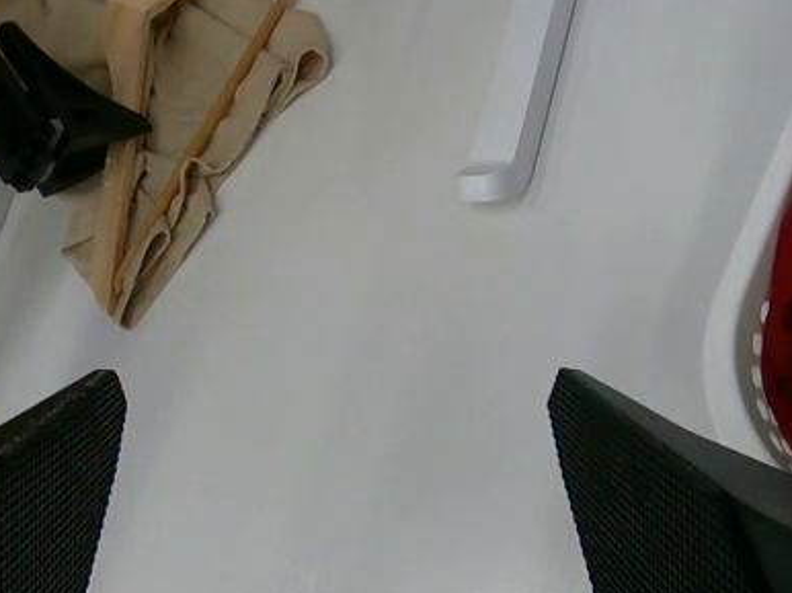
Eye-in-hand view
> Sideways move to line up with the white basket at 733,337, please. Use millimeters.
128 to the right
> What's the along-axis gap between the gripper tips and the white basket at 733,337, in millimeters? Digits only.
71
